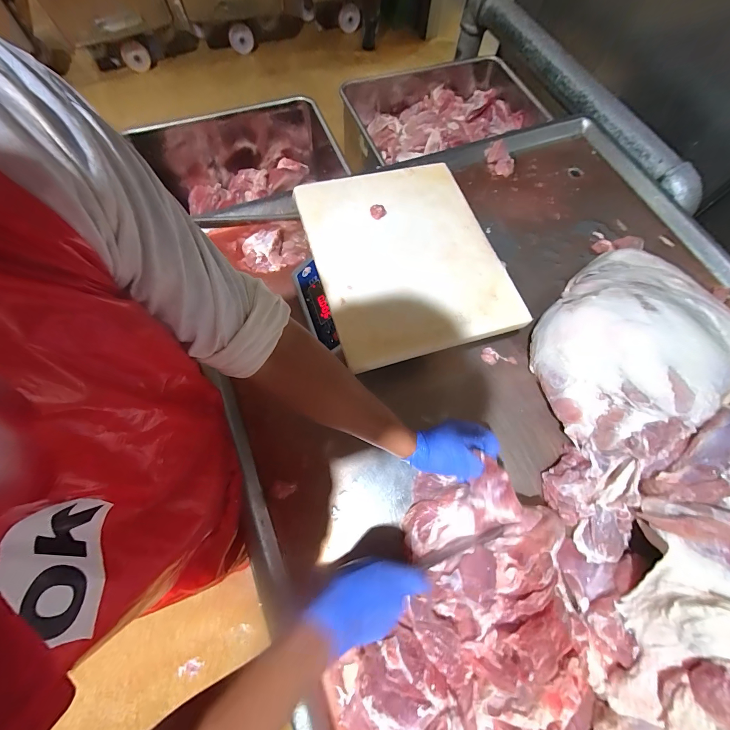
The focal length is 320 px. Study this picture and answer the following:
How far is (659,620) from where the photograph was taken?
1.389 ft

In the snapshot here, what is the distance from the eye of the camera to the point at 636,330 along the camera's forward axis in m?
0.475

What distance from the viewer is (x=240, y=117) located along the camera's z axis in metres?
1.245

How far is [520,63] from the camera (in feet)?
5.179

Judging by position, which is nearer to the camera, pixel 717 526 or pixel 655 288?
pixel 717 526

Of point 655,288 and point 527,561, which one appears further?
point 655,288

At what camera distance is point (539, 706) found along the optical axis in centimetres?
38.3

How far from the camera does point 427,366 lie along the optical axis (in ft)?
2.161

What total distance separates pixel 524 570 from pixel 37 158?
562 millimetres

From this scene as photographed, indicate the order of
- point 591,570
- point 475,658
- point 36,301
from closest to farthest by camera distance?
point 36,301 < point 475,658 < point 591,570

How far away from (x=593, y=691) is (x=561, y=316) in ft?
1.813

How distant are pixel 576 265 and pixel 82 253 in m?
0.867

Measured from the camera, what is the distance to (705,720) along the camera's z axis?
364 mm

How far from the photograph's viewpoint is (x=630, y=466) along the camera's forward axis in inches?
20.11

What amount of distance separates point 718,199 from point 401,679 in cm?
185.9

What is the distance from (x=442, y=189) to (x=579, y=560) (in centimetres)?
66.7

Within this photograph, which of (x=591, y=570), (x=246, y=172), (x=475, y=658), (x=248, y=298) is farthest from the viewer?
(x=246, y=172)

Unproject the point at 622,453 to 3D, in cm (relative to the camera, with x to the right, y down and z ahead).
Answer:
(40.8, 13.9, 51.3)

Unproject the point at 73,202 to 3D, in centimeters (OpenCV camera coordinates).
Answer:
(-14.6, -8.2, 16.3)

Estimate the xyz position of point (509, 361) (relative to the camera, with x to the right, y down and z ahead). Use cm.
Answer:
(28.3, -0.7, 63.7)

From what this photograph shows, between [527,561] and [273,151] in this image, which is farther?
[273,151]

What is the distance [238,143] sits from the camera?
4.181ft

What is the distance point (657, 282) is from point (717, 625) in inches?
19.85
